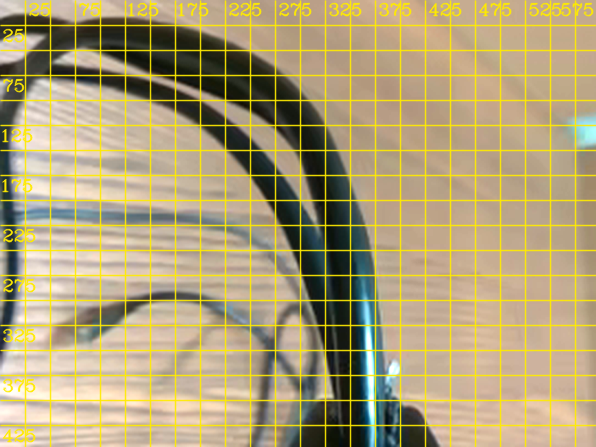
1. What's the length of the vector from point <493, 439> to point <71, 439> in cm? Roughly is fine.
Somewhere around 47 cm.
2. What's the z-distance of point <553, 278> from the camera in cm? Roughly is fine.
Point <553, 278> sits about 87 cm away.
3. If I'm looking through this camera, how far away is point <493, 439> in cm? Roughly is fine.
The camera is 70 cm from point <493, 439>.
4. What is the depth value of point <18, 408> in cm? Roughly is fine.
Estimated at 34 cm.
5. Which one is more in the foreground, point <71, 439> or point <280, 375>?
Looks like point <71, 439>.
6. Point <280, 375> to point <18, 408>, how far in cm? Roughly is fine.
Around 18 cm, point to point.
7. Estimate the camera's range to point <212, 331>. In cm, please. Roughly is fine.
It's roughly 43 cm from the lens.
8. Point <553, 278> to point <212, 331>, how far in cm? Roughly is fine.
Somewhere around 58 cm.
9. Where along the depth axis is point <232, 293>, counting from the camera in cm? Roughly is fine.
Approximately 45 cm.
